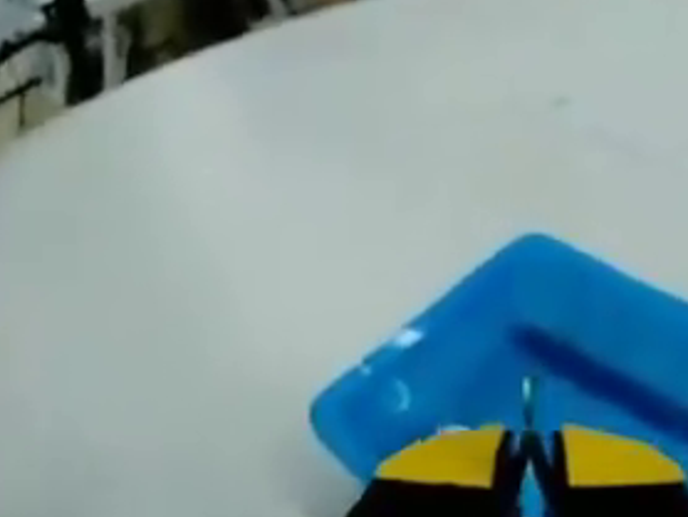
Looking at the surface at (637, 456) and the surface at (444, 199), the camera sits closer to the surface at (637, 456).
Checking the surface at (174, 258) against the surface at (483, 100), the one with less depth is the surface at (174, 258).
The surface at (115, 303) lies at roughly 0.313 metres from the camera.
